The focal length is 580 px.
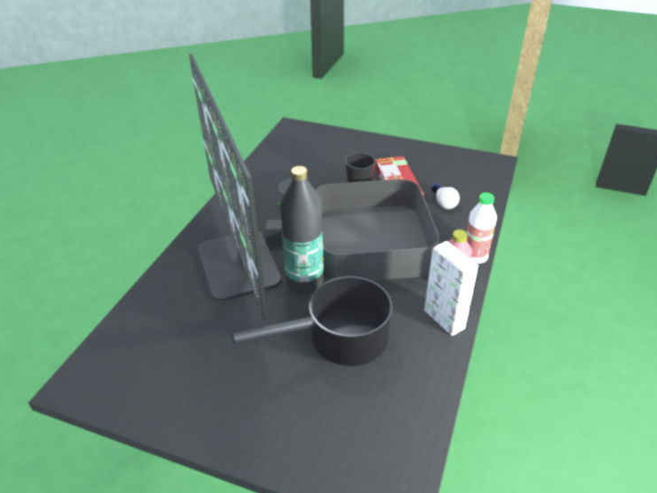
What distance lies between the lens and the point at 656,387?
2.016m

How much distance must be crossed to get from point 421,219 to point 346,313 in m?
0.373

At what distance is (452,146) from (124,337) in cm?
114.4

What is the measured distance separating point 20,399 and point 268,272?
119.9cm

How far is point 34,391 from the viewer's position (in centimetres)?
202.9

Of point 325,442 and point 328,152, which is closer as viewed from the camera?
point 325,442

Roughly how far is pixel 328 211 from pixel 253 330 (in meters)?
0.563

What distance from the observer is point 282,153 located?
1835mm

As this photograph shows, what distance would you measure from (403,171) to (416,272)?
1.358 feet

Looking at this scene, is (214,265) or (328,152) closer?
(214,265)

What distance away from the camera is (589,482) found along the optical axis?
1.754 metres

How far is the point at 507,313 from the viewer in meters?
2.290

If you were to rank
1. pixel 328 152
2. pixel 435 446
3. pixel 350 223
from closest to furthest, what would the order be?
pixel 435 446 < pixel 350 223 < pixel 328 152

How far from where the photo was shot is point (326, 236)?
59.48 inches

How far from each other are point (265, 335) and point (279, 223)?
0.420m

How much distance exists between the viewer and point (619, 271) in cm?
246.3

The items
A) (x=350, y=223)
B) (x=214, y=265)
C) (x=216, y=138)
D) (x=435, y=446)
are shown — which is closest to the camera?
(x=435, y=446)

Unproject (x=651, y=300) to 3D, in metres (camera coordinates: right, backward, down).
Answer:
(1.291, -2.333, 0.216)

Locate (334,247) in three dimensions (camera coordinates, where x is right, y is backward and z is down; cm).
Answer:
(1.5, -147.5, 0.3)

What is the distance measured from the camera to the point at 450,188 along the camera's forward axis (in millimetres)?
1572

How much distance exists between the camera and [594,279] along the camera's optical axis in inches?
95.58

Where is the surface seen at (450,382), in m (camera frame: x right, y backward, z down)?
(0.243, -1.158, 0.271)
